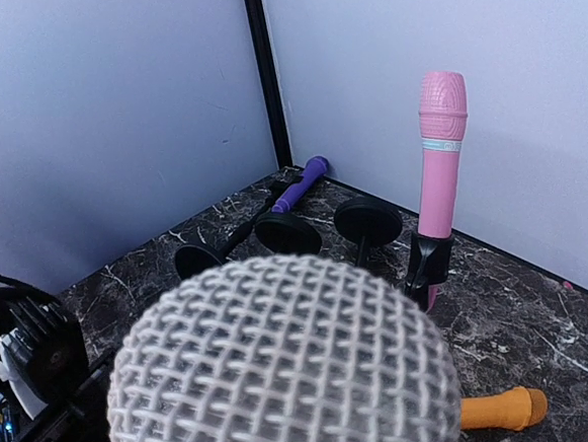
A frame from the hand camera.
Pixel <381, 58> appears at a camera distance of 55.7 cm.
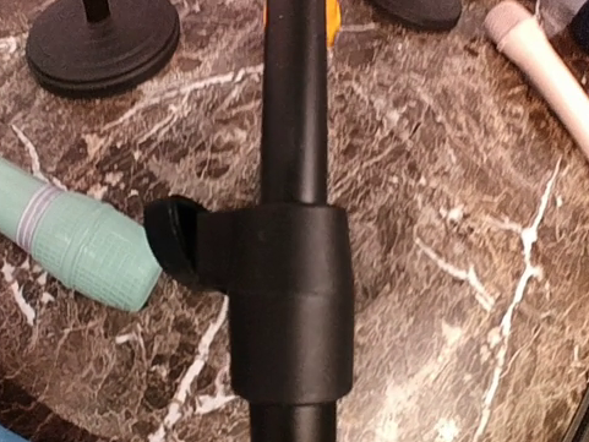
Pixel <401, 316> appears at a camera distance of 23.3 cm.
